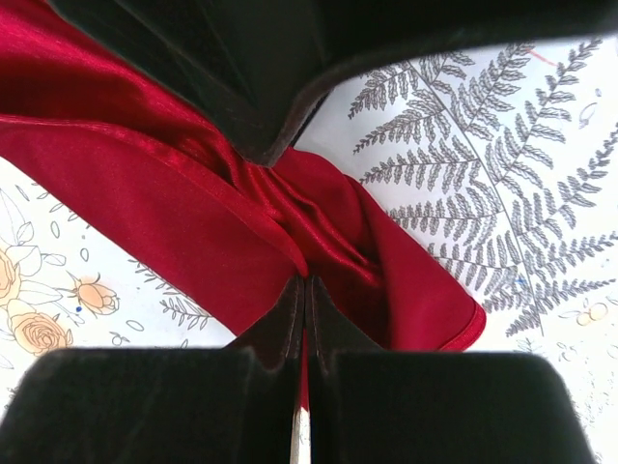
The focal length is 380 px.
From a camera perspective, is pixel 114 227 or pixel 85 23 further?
pixel 114 227

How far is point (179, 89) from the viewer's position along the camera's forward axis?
0.101 m

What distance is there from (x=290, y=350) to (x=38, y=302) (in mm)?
156

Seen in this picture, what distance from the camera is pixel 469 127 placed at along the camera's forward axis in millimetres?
138

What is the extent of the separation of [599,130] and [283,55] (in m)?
0.130

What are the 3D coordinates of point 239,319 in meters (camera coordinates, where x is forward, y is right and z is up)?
(0.167, -0.030, -0.036)

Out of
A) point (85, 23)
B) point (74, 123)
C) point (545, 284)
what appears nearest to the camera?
point (85, 23)

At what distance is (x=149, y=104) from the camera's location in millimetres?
135

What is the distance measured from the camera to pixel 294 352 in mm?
79

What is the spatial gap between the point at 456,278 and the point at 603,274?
6.1cm

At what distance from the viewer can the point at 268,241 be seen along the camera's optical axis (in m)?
0.148

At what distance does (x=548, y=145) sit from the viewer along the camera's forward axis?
140 millimetres

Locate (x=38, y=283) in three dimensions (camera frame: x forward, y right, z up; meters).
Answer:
(0.171, -0.123, -0.022)

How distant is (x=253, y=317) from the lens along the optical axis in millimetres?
164

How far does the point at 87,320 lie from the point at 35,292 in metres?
0.026

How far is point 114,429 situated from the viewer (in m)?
0.030

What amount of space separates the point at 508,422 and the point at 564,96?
0.468 feet

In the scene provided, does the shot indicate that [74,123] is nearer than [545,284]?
Yes

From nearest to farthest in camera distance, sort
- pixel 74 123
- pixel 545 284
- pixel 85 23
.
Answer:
pixel 85 23 → pixel 74 123 → pixel 545 284

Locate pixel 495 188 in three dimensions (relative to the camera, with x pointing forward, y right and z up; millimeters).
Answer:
(146, 72, 18)

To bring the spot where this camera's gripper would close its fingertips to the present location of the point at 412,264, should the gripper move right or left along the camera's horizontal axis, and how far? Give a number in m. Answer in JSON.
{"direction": "right", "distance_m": 0.042}

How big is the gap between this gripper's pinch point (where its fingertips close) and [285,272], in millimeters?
10

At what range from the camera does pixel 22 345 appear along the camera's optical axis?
0.184 m

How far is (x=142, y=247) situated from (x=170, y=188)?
0.031 m

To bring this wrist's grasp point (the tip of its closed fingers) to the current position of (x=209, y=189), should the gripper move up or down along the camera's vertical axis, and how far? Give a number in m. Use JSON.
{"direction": "up", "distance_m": 0.036}

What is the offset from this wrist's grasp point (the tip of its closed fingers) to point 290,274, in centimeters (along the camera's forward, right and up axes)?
(0.4, -0.6, 0.4)
